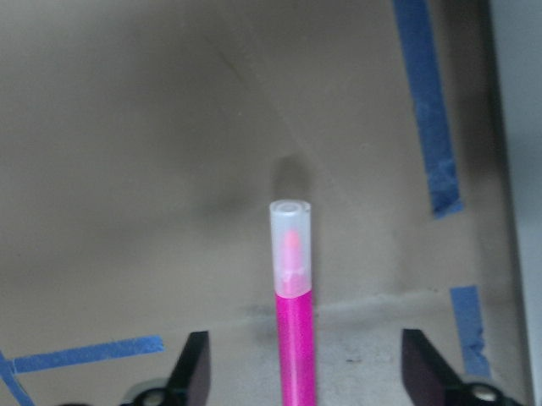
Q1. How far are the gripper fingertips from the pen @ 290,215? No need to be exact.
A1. 0.05 m.

